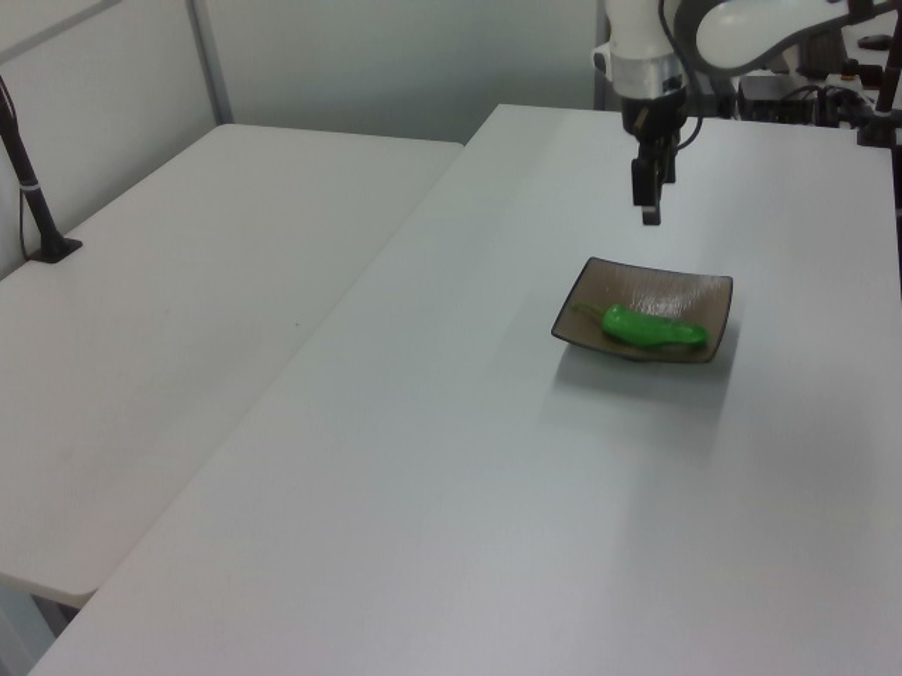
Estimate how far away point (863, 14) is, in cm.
78.9
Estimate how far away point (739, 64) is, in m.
0.826
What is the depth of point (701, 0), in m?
0.807
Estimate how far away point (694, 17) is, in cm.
81.4
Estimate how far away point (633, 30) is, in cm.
91.5
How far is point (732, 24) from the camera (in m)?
0.799
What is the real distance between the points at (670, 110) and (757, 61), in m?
0.158
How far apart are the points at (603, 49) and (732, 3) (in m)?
0.226
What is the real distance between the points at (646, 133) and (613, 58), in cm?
9.5
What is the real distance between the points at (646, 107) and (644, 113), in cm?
1.1
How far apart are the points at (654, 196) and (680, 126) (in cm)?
8.5
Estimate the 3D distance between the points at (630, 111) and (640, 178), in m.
0.077
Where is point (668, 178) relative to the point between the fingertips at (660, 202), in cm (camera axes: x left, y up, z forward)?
-1.6, 3.5, 2.1
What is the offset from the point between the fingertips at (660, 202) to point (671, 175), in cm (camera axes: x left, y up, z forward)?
-1.9, 3.8, 1.7
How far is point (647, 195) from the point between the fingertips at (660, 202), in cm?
7.7
